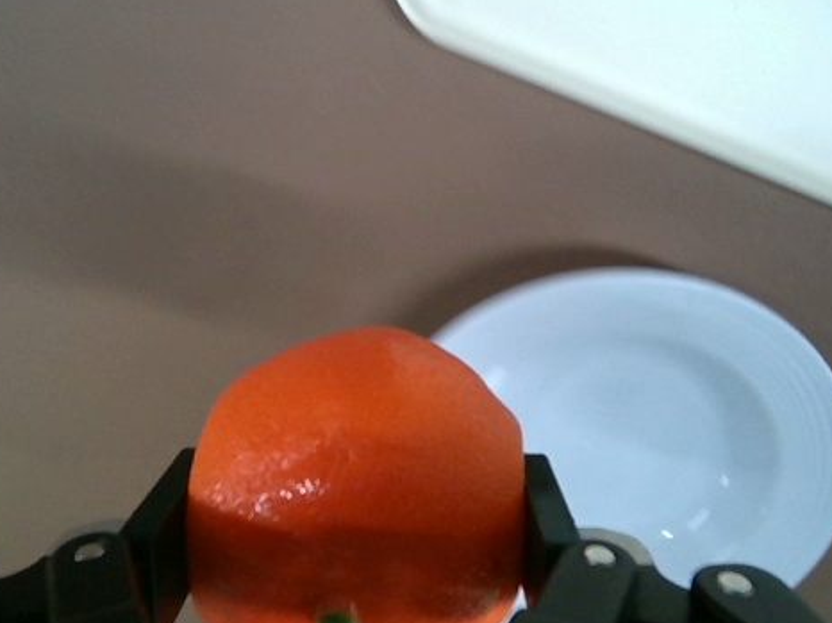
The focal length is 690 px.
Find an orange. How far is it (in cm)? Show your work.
Location: (356, 493)
Opposite edges: (190, 495), (522, 495)
Apparent size = 522 - 190 = 332 px
True size ≈ 6.5 cm
Depth = focal length × true size / apparent size = 690 × 6.5 / 332 = 13.5 cm
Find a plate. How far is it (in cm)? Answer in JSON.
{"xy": [690, 418], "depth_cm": 33.1}
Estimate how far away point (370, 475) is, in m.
0.126
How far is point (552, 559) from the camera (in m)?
0.117
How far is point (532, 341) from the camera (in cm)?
31.5
